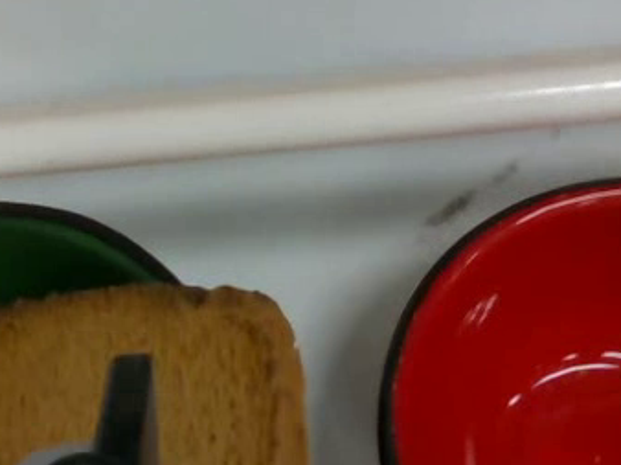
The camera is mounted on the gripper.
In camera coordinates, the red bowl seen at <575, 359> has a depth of 359 millimetres.
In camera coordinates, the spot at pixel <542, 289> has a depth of 344 millimetres.
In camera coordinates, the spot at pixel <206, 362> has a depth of 278 millimetres.
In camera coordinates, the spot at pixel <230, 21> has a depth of 423 millimetres.
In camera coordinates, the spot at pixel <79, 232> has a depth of 327 millimetres.
